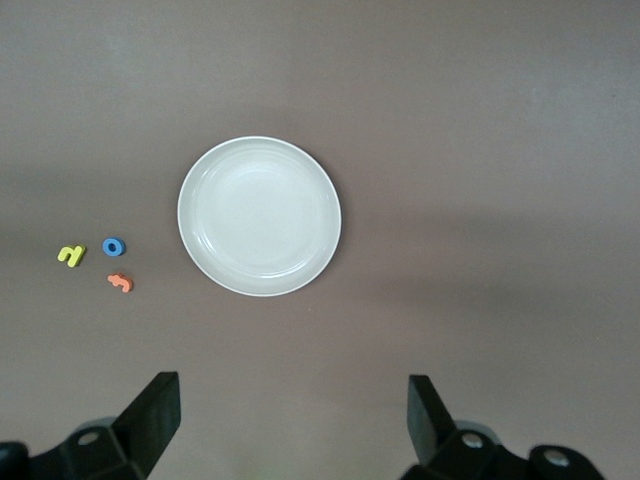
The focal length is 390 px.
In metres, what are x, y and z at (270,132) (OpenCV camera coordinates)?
(-0.059, -0.129, 0.464)

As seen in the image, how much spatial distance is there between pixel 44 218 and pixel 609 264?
0.734 metres

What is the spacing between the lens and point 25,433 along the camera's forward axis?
601 mm

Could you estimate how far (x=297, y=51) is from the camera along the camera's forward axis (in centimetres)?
44.0

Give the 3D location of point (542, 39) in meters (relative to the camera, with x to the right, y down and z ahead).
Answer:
(0.248, -0.224, 0.429)

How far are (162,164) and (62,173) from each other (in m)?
0.130

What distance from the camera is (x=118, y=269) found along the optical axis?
0.522 metres

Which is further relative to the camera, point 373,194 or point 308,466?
point 308,466

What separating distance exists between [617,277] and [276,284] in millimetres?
443

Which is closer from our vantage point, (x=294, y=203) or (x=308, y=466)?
(x=294, y=203)

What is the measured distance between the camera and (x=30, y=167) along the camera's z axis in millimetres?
487

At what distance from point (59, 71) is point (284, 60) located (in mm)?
266

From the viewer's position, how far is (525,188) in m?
0.472

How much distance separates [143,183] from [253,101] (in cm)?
17.3

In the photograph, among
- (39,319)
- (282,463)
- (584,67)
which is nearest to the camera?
(584,67)

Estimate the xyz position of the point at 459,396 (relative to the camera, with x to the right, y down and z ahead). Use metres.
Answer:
(0.201, 0.225, 0.555)

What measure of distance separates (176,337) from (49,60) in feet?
1.237

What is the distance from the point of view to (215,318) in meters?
0.536

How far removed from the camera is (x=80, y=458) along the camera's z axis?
98 millimetres

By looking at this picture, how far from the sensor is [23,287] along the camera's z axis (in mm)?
534

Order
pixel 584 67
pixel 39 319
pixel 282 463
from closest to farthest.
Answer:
pixel 584 67, pixel 39 319, pixel 282 463

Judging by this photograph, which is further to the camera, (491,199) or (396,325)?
(396,325)

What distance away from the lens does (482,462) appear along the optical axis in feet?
0.312
